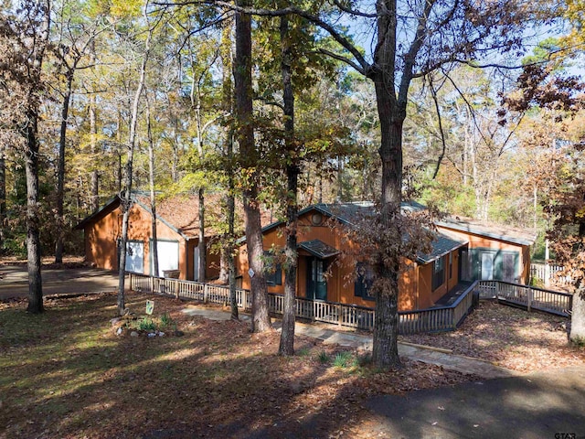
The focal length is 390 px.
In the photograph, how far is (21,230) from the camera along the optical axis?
1144 inches

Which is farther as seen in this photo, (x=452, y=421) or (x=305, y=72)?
(x=305, y=72)

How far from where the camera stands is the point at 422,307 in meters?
14.9

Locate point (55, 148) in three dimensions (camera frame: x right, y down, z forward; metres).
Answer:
(-17.19, -5.13, 28.06)

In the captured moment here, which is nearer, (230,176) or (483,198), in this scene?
(230,176)

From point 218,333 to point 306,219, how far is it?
21.3ft

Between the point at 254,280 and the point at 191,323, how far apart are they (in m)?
3.28

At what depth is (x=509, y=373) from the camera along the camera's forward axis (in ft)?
27.4

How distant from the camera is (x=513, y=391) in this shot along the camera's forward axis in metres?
7.29

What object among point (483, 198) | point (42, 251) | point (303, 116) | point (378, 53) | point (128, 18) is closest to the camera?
point (378, 53)

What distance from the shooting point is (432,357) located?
9734 mm

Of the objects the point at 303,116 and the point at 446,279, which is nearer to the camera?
the point at 446,279

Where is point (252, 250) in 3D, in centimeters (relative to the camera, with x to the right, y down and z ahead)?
(-120, 92, 1166)

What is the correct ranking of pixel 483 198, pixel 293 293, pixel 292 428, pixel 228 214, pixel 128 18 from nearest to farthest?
pixel 292 428, pixel 293 293, pixel 228 214, pixel 128 18, pixel 483 198

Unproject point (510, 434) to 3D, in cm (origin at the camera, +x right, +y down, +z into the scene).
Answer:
(321, 317, 571)

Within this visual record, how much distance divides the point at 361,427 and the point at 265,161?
5631mm

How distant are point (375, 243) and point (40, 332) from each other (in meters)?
10.9

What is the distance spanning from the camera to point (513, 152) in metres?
33.8

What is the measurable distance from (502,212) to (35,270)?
3883 centimetres

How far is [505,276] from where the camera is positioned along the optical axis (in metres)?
21.7

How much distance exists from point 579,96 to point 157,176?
26.4m

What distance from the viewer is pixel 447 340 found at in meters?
11.7

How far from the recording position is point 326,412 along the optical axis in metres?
6.39
